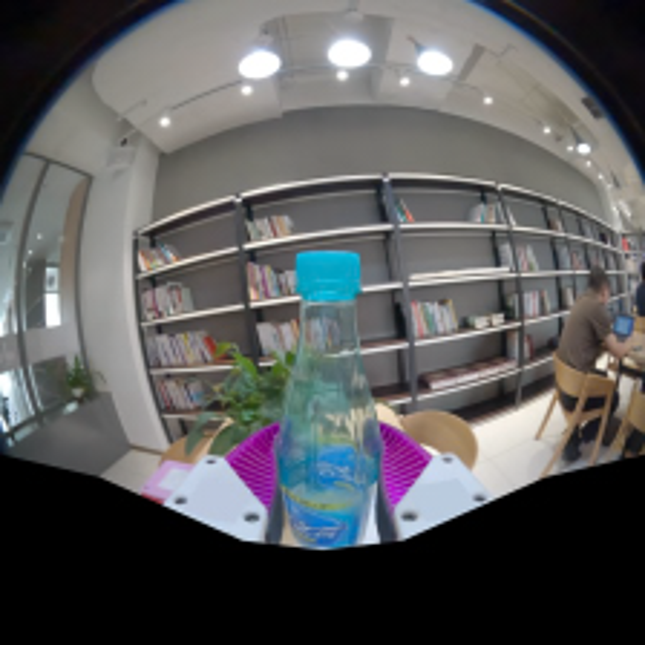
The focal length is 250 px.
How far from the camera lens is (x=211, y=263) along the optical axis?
76.01 inches

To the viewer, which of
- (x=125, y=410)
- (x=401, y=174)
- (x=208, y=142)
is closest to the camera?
(x=401, y=174)

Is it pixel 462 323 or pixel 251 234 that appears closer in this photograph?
pixel 251 234

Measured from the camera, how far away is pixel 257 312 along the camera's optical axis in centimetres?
193.8

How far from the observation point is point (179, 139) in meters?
1.738

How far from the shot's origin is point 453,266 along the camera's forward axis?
6.191 feet

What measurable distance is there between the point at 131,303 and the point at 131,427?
1226mm

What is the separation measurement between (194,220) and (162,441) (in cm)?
201.8

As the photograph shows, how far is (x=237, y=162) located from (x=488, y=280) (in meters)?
2.529

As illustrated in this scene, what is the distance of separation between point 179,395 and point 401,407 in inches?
76.53

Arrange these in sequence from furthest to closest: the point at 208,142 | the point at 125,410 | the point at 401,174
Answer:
the point at 208,142
the point at 125,410
the point at 401,174

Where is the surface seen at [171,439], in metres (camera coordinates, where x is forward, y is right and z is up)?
(1.884, -1.460, -1.125)

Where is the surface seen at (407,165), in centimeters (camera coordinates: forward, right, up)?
(185.8, 75.5, 140.8)

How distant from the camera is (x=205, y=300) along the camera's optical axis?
1968mm

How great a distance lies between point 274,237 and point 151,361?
1548 millimetres

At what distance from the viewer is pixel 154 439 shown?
1.743 meters

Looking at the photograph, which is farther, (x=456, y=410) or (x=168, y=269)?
(x=456, y=410)

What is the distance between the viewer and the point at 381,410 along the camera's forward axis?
90.2 cm

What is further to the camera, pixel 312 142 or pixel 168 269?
pixel 312 142

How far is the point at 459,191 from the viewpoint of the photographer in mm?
1833

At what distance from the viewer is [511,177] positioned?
180.8 centimetres

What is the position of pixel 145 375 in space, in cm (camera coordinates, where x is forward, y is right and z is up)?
(176.9, -157.2, -47.6)

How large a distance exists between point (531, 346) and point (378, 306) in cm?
155.6
